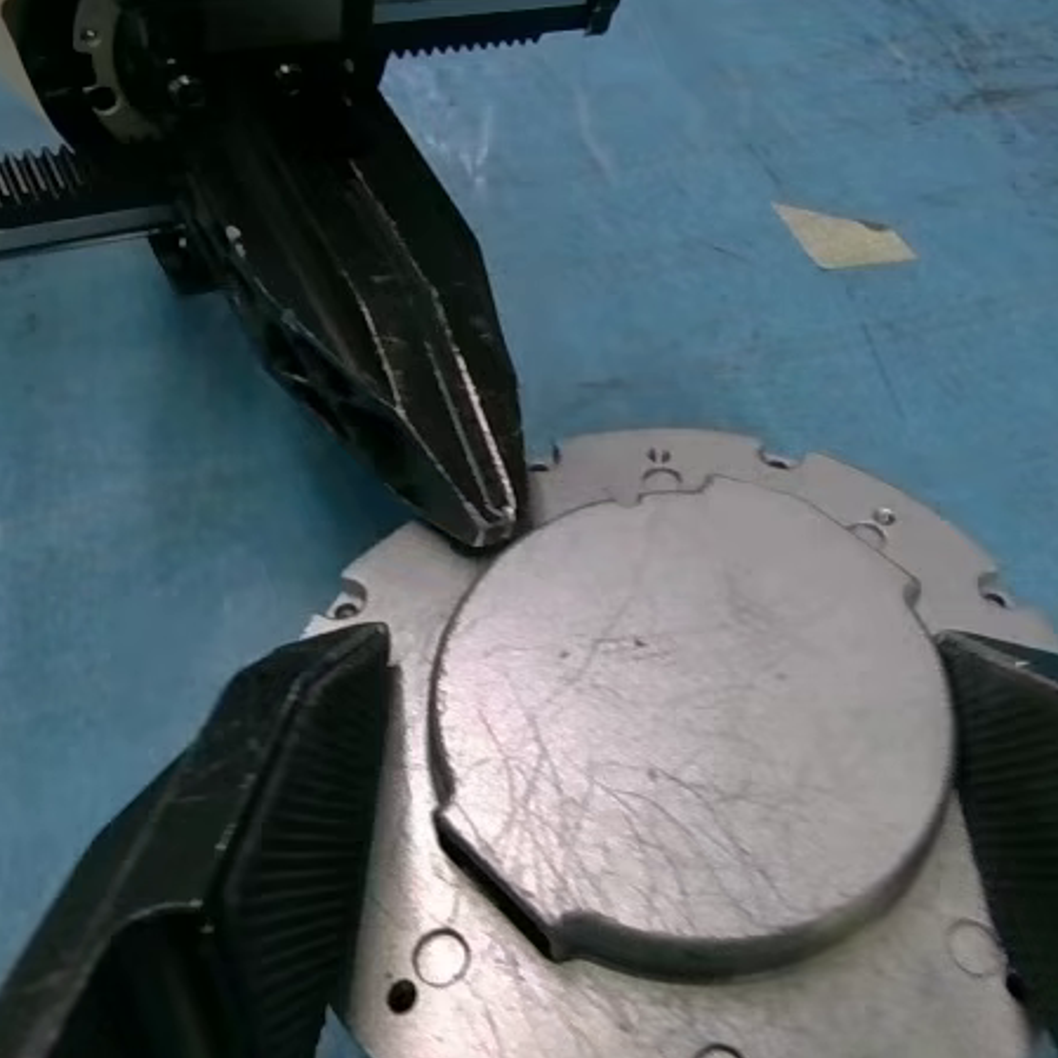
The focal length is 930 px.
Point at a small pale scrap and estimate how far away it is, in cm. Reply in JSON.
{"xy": [837, 241], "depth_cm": 21.5}
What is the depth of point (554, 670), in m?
0.096
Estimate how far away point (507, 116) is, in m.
0.247
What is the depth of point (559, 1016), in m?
0.079
